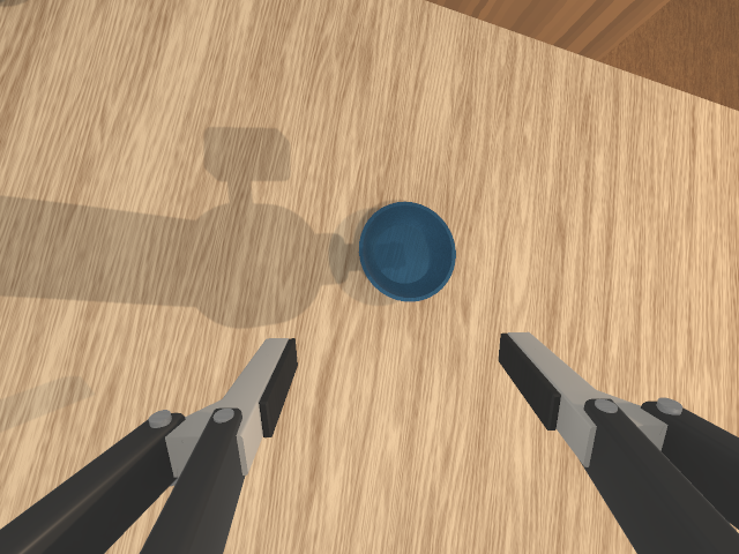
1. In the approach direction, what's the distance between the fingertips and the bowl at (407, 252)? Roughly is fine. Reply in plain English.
15 centimeters along the approach axis.
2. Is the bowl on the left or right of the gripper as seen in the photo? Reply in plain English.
The bowl? right.
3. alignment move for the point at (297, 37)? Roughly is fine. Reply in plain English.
7 centimeters left and 17 centimeters up.
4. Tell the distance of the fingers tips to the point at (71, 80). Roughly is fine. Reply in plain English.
Roughly 29 centimeters.
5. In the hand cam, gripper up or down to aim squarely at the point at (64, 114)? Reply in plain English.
Should be up.
